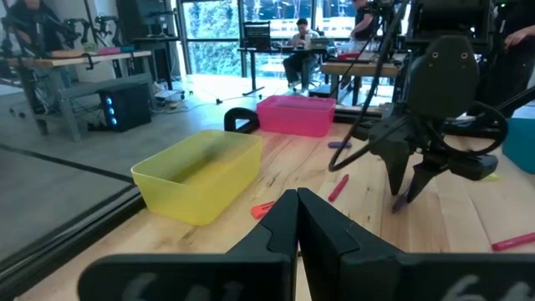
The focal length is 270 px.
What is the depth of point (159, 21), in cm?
364.8
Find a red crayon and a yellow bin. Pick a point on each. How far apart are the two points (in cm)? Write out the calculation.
Red crayon: at (343, 183), depth ≈ 44.8 cm
Yellow bin: at (194, 176), depth ≈ 47.5 cm
Difference across the image ≈ 25.4 cm
Depth difference = 47.5 − 44.8 = 2.7 cm
Straight-line distance = √(difference across the image² + depth difference²) = √(25.4² + 2.7²) = 25.5 cm
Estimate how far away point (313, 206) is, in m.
0.086
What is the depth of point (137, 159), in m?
2.418
